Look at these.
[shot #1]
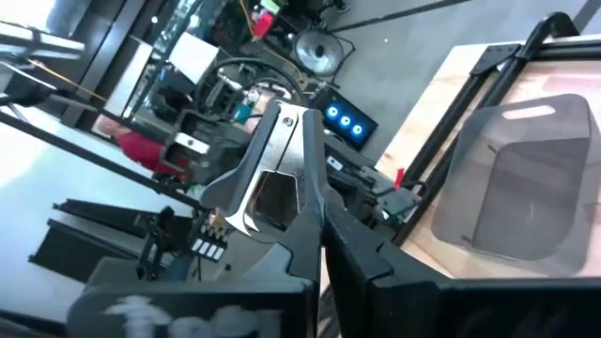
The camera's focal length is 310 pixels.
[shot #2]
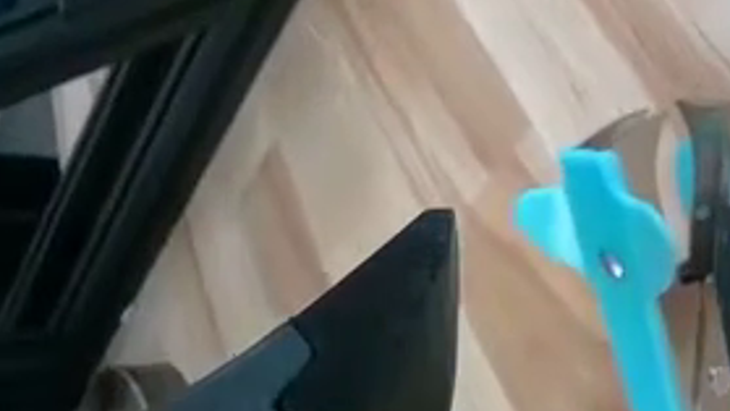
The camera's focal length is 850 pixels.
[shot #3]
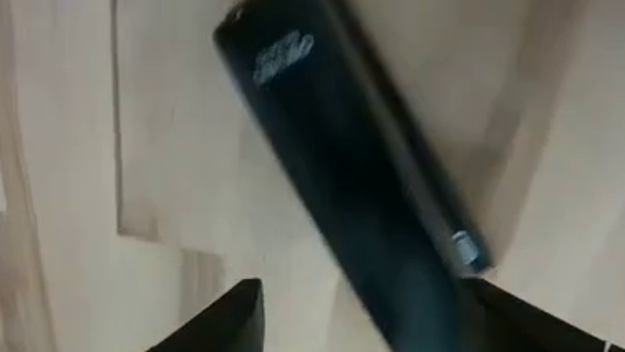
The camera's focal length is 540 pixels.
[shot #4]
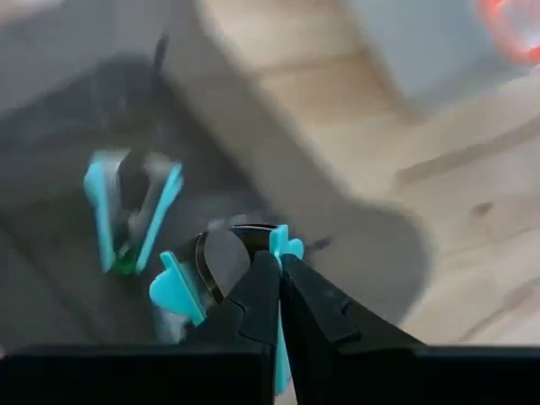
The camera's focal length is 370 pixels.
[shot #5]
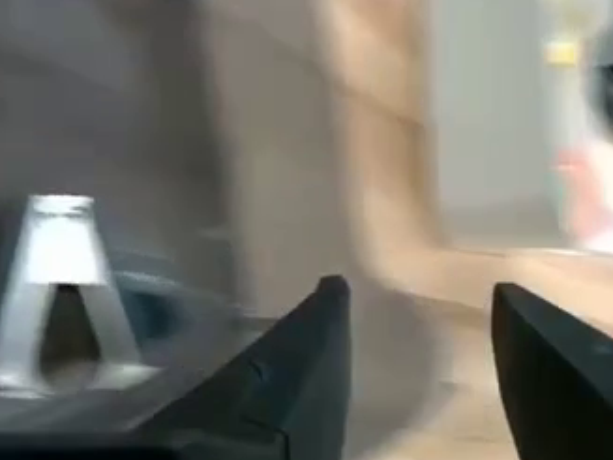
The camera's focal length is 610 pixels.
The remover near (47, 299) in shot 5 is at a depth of 0.17 m.
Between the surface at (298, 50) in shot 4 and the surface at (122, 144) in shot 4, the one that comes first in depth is the surface at (122, 144) in shot 4.
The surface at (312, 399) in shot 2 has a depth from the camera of 0.07 m.
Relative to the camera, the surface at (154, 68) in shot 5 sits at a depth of 0.22 m.
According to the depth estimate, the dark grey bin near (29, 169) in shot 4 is 0.20 m from the camera.
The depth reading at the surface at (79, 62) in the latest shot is 0.20 m.
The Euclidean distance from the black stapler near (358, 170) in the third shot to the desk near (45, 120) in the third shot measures 0.12 m.
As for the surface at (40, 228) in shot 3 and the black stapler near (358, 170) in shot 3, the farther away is the surface at (40, 228) in shot 3.
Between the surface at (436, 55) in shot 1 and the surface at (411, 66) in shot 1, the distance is 0.21 m.
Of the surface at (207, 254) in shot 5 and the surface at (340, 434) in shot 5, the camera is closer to the surface at (340, 434) in shot 5.
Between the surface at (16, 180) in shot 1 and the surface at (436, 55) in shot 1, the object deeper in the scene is the surface at (16, 180) in shot 1.
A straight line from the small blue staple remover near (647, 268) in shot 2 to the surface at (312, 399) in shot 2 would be 0.07 m long.
